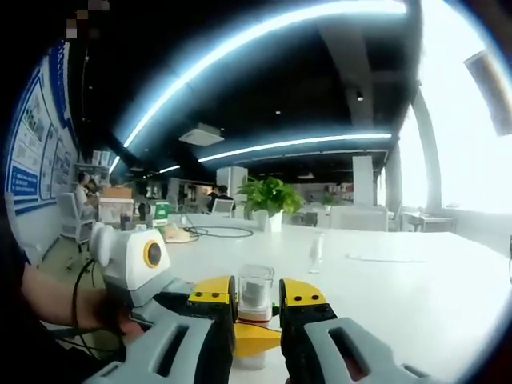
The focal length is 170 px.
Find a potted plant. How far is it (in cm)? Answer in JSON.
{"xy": [270, 200], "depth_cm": 89.8}
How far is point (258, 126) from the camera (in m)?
3.495
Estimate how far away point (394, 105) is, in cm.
203.3
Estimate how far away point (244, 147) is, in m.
4.421
